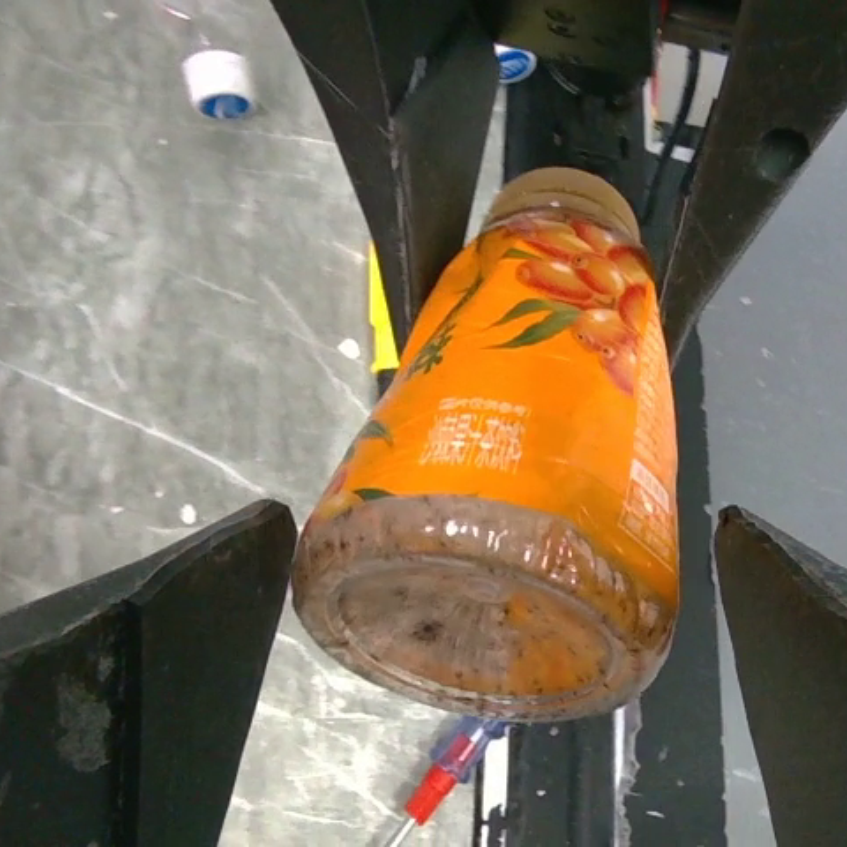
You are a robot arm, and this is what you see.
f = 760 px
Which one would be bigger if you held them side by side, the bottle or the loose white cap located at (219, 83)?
bottle
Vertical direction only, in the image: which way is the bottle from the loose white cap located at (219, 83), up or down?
down
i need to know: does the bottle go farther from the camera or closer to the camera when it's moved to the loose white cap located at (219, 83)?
farther
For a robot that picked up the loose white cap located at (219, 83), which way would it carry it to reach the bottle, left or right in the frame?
right
